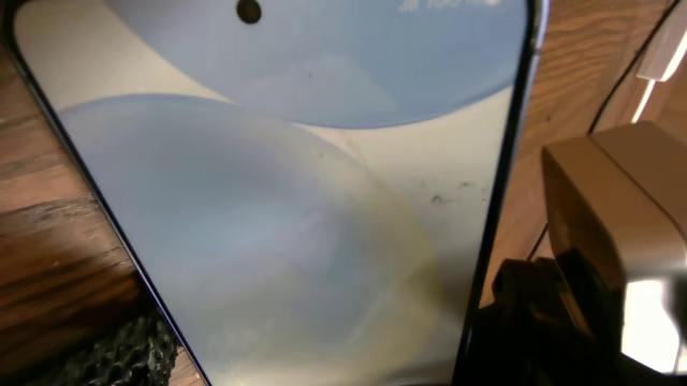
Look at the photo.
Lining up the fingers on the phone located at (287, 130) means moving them one centimetre to the left and six centimetres up.
